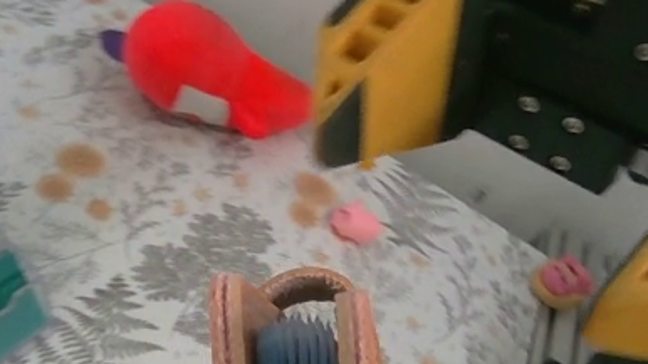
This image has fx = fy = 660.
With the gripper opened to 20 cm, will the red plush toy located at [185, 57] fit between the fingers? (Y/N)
Y

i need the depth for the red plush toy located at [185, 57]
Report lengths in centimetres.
57 cm

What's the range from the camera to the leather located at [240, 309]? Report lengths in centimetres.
7 cm

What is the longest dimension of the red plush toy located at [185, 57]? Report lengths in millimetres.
161 mm

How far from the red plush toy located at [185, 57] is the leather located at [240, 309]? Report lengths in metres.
0.54 m

